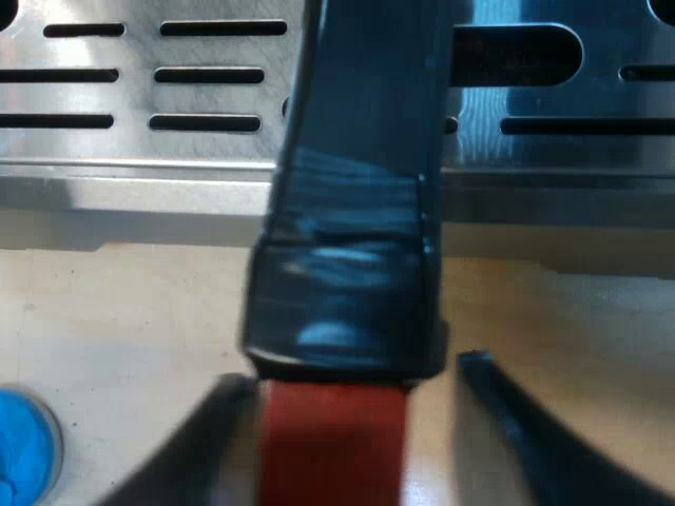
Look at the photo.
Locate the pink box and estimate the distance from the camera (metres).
not in this picture

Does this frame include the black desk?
no

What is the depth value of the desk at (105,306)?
roughly 0.262 m

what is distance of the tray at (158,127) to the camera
roughly 0.207 m

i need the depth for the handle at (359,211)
roughly 0.094 m

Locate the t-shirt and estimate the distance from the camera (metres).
can't see any t-shirt

